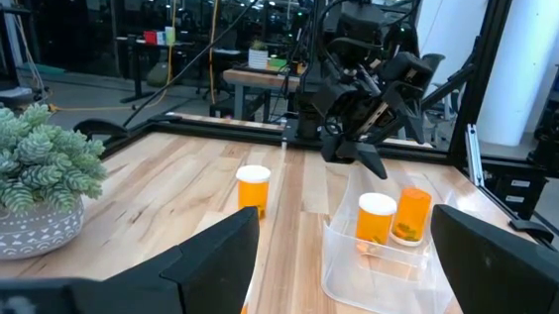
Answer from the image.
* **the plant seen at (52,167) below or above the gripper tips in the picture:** above
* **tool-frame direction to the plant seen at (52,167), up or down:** down
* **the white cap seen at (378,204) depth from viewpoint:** 389 millimetres
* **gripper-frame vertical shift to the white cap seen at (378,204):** down: 122 millimetres
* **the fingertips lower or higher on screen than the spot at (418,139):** lower
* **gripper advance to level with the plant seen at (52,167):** 185 millimetres
